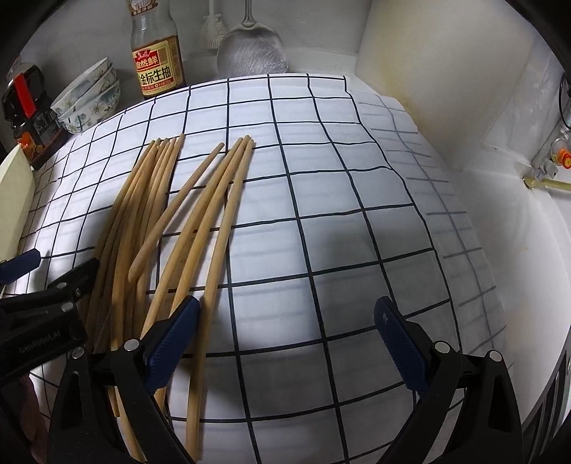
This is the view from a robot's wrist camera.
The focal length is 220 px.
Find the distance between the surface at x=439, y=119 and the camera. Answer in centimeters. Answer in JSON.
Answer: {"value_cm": 18.1}
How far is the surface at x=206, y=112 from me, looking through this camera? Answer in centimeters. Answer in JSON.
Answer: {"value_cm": 19.4}
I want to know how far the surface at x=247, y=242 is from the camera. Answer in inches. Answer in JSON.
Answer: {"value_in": 5.3}
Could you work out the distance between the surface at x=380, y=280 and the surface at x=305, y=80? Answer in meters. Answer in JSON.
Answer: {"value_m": 0.233}
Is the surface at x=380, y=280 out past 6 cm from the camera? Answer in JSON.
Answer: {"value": true}
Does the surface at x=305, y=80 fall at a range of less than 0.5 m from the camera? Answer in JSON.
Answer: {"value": true}
